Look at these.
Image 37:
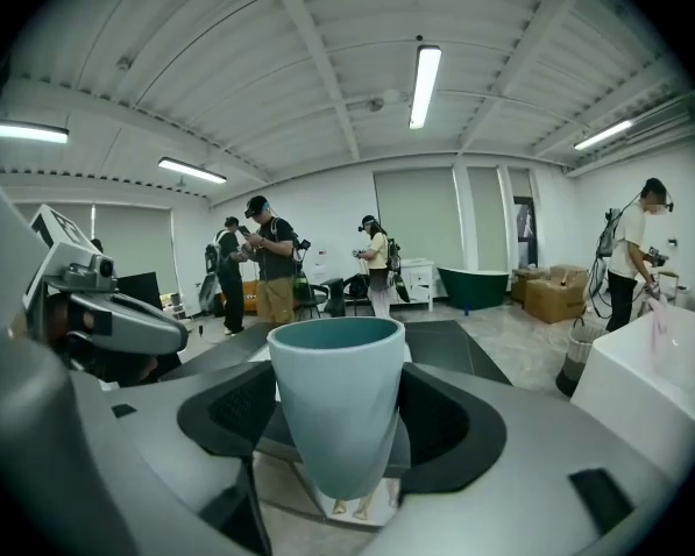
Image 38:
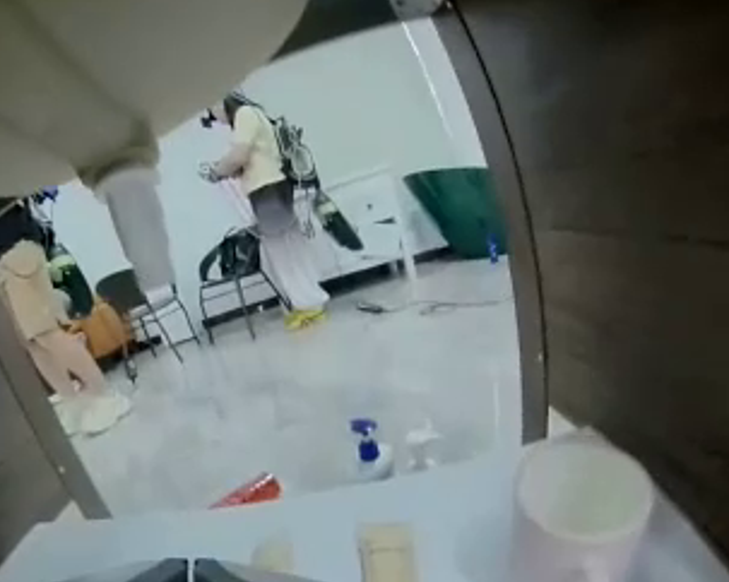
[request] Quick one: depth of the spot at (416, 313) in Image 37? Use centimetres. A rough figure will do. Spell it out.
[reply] Two hundred seventy-one centimetres.
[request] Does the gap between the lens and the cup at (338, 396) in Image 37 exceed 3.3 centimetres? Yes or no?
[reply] Yes.
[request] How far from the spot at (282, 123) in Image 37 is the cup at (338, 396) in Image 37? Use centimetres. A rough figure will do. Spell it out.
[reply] Two hundred ninety-two centimetres.
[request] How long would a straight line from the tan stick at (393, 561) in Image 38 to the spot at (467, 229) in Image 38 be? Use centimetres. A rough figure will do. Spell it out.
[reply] Two hundred seventy-five centimetres.
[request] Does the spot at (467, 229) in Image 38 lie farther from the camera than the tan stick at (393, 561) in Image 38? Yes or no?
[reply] Yes.
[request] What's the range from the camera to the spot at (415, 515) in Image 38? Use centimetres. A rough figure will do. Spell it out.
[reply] Thirty-one centimetres.
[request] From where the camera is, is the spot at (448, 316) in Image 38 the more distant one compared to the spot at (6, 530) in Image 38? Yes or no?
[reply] Yes.
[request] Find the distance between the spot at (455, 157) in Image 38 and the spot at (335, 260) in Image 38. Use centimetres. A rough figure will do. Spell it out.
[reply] One hundred sixty centimetres.
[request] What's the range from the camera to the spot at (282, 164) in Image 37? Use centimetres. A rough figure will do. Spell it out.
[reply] Two hundred ninety-three centimetres.
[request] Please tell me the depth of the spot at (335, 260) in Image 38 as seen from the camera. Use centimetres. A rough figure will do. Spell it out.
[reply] Two hundred seventy-four centimetres.
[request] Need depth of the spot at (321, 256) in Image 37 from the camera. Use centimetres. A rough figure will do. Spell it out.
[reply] Three hundred thirty-five centimetres.
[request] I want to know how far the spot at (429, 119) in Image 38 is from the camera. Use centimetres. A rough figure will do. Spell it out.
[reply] Three hundred forty-one centimetres.
